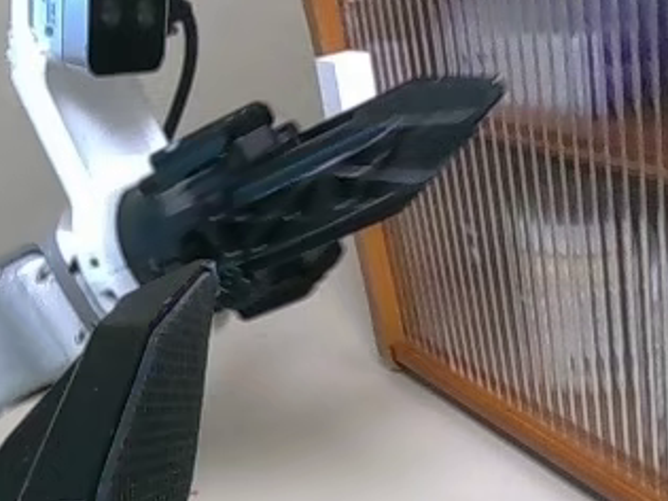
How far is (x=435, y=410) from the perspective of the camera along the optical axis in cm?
42.0

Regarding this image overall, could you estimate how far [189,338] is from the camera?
100 mm

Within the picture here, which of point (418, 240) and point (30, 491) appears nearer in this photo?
point (30, 491)

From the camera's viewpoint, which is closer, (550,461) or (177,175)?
(177,175)

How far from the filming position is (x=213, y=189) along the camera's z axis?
0.779 feet

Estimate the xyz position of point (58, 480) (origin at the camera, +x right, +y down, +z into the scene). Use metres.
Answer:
(-0.023, 0.019, 0.072)

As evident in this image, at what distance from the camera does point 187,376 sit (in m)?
0.10

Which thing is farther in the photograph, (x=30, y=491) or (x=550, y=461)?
(x=550, y=461)

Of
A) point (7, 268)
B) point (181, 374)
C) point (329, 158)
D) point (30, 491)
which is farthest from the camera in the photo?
point (7, 268)

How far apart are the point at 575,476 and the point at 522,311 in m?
0.07

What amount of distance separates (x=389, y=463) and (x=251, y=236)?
0.635 ft

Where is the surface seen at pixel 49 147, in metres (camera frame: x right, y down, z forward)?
(-0.085, -0.031, 0.257)

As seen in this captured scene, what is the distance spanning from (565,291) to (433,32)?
0.11m

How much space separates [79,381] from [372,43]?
0.30 metres

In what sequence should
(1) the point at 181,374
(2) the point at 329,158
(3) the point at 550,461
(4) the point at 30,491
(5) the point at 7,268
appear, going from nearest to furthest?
(4) the point at 30,491 → (1) the point at 181,374 → (2) the point at 329,158 → (5) the point at 7,268 → (3) the point at 550,461

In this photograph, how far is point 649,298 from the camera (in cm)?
28.2

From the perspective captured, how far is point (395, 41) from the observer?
35.0cm

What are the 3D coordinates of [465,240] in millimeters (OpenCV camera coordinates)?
(58, -4, 365)

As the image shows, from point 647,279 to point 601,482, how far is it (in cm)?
9.4

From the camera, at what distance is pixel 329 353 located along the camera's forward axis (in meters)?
0.49

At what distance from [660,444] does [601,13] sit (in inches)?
6.16

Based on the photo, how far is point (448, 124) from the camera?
217mm

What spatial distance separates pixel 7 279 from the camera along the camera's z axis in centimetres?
28.6
